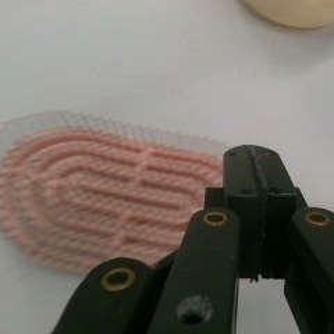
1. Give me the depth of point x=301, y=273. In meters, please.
Maybe 0.07 meters.
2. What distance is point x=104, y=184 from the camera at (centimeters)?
Approximately 17 centimeters.
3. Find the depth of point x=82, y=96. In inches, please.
Somewhere near 8 inches.
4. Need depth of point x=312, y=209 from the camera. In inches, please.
Approximately 3 inches.
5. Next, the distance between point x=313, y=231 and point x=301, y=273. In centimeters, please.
I'd say 1 centimeter.
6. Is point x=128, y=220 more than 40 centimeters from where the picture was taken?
no
